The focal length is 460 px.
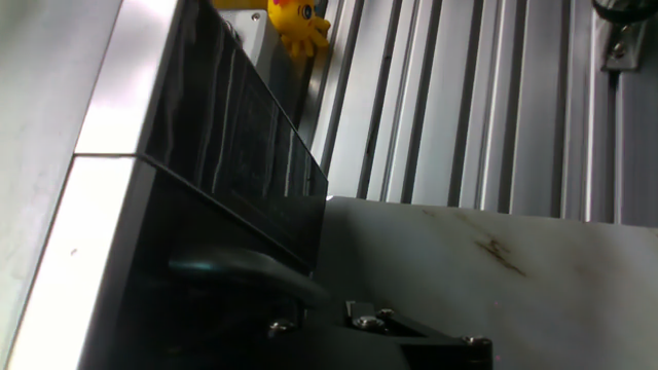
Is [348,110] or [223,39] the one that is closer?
[223,39]

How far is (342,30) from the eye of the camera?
0.486m

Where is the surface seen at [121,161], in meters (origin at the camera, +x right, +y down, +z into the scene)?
(-0.070, -0.006, 0.155)

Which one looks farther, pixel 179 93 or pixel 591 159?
pixel 591 159

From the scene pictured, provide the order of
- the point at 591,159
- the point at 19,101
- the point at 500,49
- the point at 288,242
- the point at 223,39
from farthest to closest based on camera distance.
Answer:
the point at 500,49, the point at 591,159, the point at 288,242, the point at 223,39, the point at 19,101

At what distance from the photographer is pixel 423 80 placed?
0.445m

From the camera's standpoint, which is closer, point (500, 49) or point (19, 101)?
point (19, 101)

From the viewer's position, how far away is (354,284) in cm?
38.8

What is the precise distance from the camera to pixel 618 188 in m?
0.373

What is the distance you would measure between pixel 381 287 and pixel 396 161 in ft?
0.372

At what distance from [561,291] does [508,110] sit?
16.0cm

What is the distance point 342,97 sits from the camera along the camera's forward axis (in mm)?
461

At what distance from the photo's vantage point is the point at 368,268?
1.280 feet

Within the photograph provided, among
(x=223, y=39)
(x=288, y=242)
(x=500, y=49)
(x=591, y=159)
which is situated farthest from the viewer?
(x=500, y=49)

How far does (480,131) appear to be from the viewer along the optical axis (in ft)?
1.361

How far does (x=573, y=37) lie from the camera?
1.398ft

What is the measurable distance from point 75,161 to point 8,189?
24 millimetres

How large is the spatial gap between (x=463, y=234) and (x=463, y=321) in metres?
0.068

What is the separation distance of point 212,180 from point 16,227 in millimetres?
73

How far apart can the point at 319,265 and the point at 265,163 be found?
16.3 cm

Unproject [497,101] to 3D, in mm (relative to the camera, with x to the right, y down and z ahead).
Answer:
(149, -72, 421)

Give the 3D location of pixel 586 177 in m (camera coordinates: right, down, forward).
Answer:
(0.208, -0.003, 0.381)

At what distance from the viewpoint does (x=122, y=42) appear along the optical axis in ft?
0.560
